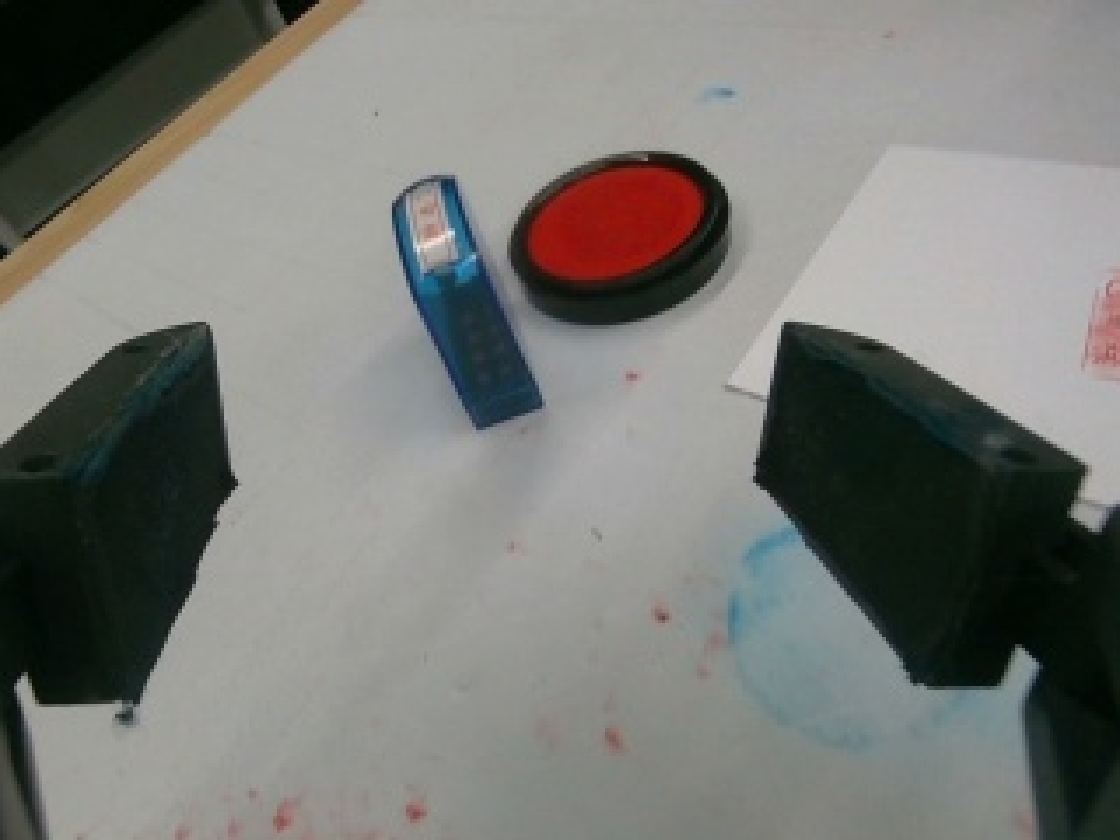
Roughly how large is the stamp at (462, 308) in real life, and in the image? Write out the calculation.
Real size: about 6.8 cm
Edges: (413, 187), (506, 417)
Size in pixels = sqrt((506 - 413)^2 + (417 - 187)^2) = 248 px
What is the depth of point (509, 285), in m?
0.26
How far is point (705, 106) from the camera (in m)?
0.28
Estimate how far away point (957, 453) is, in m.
0.08
